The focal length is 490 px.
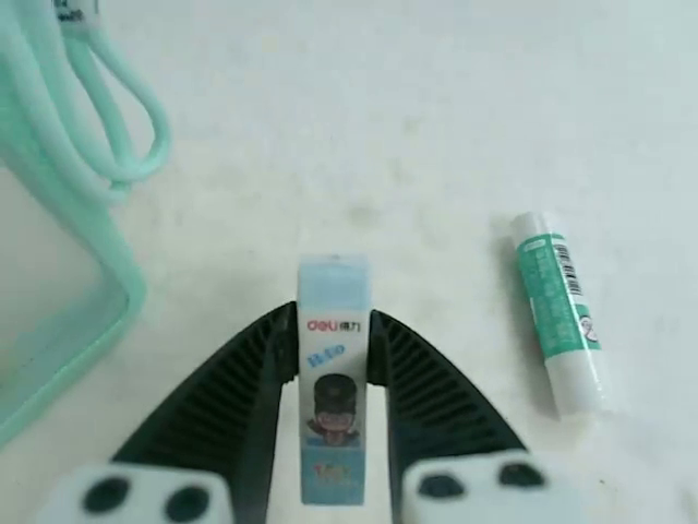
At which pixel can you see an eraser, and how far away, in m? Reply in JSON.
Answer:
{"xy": [333, 371], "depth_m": 0.124}

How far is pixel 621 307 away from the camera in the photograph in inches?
8.07

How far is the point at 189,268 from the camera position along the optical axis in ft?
0.666

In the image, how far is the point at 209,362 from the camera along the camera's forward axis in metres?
0.108

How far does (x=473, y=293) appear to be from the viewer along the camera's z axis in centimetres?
20.5

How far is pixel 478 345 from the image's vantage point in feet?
0.633

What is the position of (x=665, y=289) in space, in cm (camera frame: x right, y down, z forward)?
(13.0, 1.2, 21.0)

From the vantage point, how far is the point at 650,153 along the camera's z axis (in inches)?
9.84

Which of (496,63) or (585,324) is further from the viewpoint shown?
(496,63)

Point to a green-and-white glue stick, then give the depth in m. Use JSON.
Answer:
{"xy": [558, 316], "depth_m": 0.184}

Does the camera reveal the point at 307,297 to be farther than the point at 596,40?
No

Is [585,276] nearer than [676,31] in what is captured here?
Yes

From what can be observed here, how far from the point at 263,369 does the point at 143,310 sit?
0.106 meters

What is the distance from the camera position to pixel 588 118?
0.260 metres

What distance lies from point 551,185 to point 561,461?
0.412 ft

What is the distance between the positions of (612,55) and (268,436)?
0.957 feet

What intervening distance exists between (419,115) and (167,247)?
0.460ft

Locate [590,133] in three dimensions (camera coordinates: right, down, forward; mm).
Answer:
(119, -66, 254)

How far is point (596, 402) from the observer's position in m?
0.169
